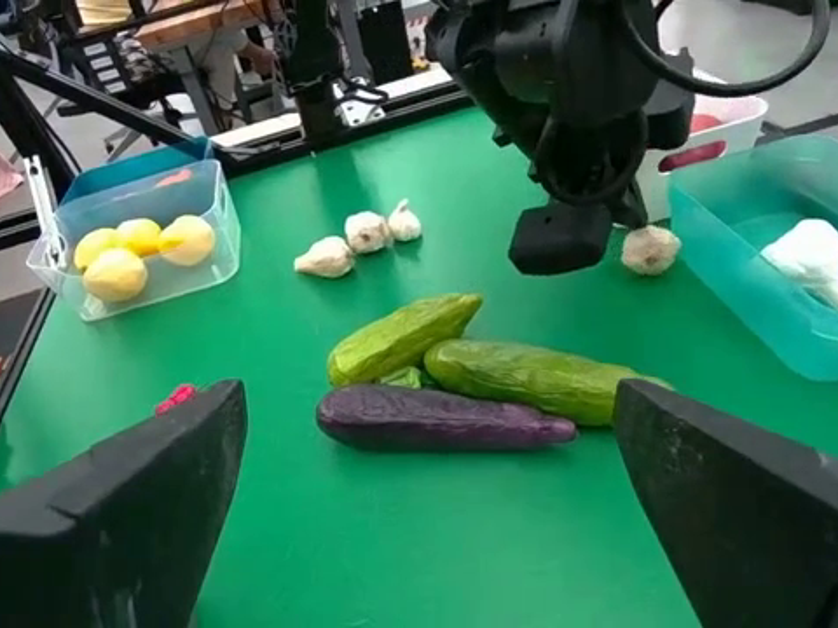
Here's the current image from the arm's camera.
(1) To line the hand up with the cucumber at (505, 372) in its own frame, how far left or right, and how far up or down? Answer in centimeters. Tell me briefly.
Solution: Shift 7 centimeters to the right and 12 centimeters down.
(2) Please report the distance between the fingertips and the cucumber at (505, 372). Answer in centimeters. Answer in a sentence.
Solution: The straight-line distance between the gripper tips and the cucumber at (505, 372) is 29 centimeters.
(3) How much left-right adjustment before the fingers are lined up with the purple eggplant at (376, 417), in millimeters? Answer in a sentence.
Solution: To line the gripper up with the purple eggplant at (376, 417), it needs to move 16 millimeters to the left.
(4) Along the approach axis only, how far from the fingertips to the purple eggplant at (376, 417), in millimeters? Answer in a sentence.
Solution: The approach-axis offset between the TCP and the purple eggplant at (376, 417) is 232 millimeters.
